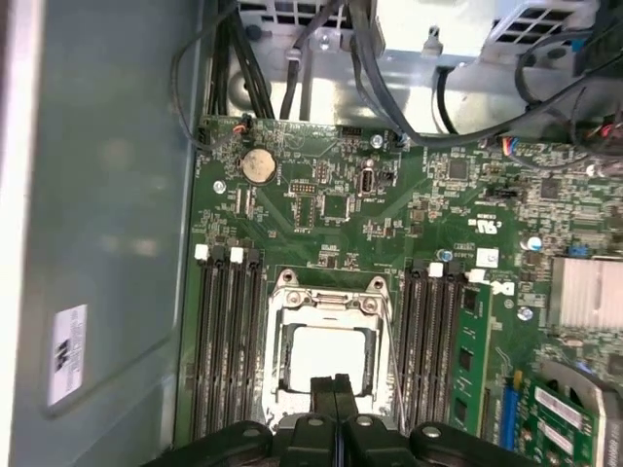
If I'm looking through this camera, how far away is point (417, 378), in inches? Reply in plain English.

Relative to the camera, point (417, 378) sits at a depth of 9.2 in.

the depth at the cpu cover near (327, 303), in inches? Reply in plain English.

The distance between the camera and the cpu cover near (327, 303) comes out to 9.1 in.

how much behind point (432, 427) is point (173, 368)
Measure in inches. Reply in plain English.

The distance from the camera to point (173, 368) minus the distance to point (432, 427) comes out to 5.0 in.

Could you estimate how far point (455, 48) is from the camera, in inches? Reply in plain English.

Relative to the camera, point (455, 48) sits at a depth of 6.2 in.

